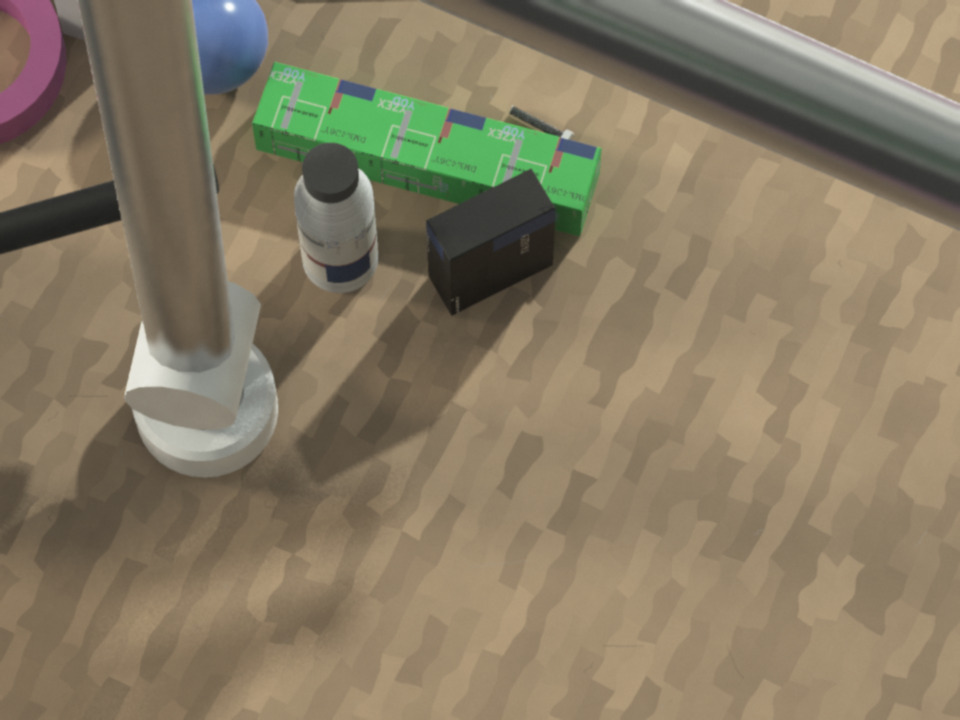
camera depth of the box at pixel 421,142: 1.74 metres
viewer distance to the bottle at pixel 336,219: 1.66 metres
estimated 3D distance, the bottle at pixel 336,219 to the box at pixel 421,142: 0.10 metres
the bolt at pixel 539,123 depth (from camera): 1.78 metres
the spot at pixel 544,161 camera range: 1.74 metres
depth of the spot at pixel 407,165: 1.74 metres
